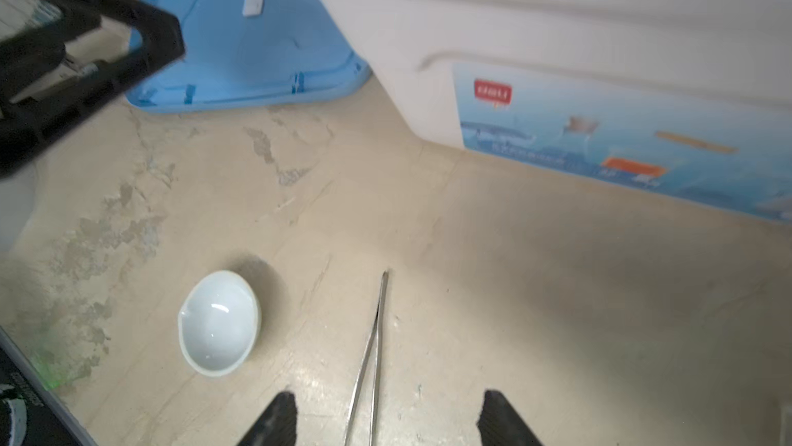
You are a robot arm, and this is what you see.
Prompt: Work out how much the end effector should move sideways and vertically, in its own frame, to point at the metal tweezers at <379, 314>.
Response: 4 millimeters to the left / 72 millimeters down

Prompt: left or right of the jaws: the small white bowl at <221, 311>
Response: left

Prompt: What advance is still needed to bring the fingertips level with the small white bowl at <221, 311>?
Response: 136 millimeters

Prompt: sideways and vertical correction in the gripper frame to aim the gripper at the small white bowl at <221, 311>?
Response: 119 millimeters to the left / 82 millimeters down

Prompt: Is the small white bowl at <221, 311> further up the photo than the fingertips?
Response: yep

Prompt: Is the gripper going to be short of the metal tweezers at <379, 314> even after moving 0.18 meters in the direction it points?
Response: nope

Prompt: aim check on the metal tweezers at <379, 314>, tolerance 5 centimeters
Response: nope

